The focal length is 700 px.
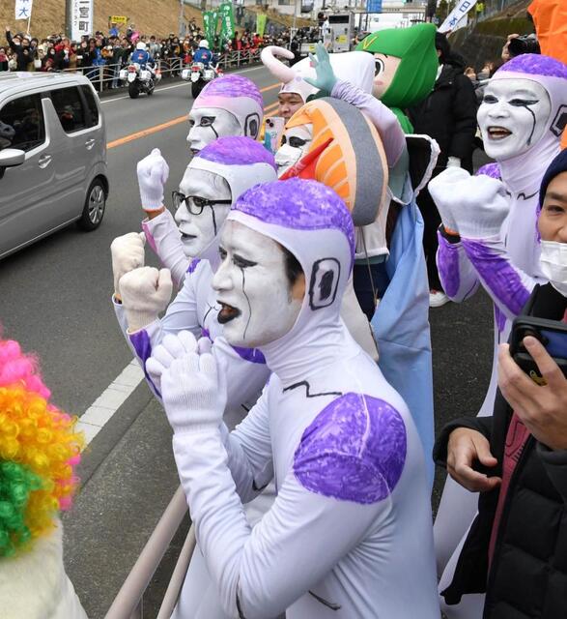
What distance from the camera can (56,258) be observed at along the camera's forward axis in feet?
24.1

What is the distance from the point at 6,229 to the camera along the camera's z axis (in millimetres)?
6492

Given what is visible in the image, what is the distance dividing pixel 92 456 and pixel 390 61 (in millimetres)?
2880

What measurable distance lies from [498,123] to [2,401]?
2.54 m

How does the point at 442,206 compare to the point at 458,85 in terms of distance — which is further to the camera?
the point at 458,85

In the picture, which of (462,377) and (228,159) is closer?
(228,159)

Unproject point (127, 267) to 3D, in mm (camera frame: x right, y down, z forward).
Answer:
(-521, -141, 2332)

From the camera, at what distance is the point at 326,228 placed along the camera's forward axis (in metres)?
1.63

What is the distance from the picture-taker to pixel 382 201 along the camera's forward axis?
255 cm

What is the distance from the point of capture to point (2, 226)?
642 cm

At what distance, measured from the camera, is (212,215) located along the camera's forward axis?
2.60m

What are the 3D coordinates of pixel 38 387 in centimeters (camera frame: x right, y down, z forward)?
(-52, 16, 146)

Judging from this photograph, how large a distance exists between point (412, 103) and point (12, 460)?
141 inches

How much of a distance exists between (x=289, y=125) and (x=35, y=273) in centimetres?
458

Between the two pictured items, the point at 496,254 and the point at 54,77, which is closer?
the point at 496,254

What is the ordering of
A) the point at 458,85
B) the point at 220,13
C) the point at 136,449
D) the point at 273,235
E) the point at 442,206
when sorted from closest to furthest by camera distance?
the point at 273,235 → the point at 442,206 → the point at 136,449 → the point at 458,85 → the point at 220,13

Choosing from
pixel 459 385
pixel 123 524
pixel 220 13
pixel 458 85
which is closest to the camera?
pixel 123 524

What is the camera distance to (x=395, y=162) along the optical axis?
2.96 m

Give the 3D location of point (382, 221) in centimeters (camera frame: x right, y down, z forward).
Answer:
(40, -35, 279)

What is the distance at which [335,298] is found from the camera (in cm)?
171

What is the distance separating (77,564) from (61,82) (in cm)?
571

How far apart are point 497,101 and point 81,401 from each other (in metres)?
3.13

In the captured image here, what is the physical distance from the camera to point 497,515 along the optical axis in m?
1.72
